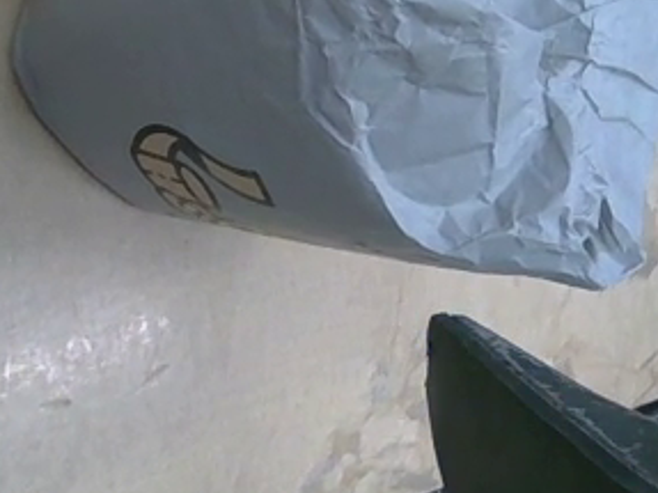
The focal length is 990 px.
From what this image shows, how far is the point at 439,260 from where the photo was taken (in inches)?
7.18

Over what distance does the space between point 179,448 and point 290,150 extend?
13.5 centimetres

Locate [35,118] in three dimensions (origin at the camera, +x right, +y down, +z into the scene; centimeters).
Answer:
(-7.4, -3.2, 24.0)

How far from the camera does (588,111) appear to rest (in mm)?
194

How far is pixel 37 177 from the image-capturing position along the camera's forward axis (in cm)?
24.3

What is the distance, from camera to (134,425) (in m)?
0.27

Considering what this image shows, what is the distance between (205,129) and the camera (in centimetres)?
18.8

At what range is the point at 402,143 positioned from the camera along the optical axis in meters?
0.16

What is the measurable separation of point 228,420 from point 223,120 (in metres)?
0.13

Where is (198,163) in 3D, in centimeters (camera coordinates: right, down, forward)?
(-2.7, -1.7, 19.9)

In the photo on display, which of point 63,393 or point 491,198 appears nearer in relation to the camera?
point 491,198

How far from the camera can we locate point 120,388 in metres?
0.27

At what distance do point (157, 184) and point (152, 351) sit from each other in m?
0.07

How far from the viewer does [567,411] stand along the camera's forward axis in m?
0.11

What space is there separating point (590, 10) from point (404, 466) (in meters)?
0.19

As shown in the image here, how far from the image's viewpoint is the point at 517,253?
175 millimetres

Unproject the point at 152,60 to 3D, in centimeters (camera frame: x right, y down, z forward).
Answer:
(-3.5, -3.6, 18.9)

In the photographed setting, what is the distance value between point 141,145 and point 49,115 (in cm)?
3.7
